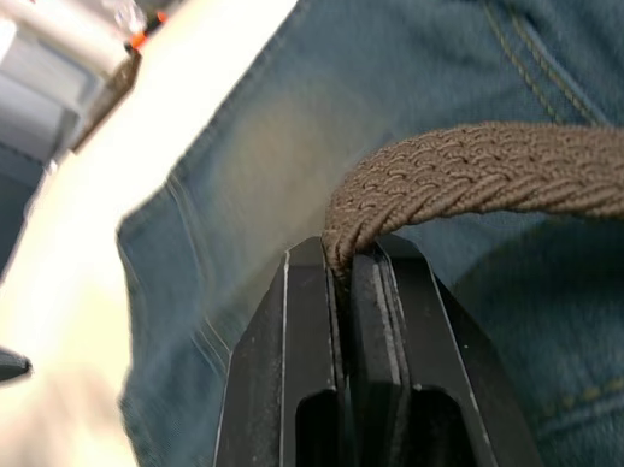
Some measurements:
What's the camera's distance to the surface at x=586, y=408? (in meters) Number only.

0.087

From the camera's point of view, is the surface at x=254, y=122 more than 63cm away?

No

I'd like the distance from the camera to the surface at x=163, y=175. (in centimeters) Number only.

40.5

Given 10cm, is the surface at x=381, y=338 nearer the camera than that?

Yes

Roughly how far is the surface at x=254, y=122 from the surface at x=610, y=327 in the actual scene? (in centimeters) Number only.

25.6

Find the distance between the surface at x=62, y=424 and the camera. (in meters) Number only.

0.348

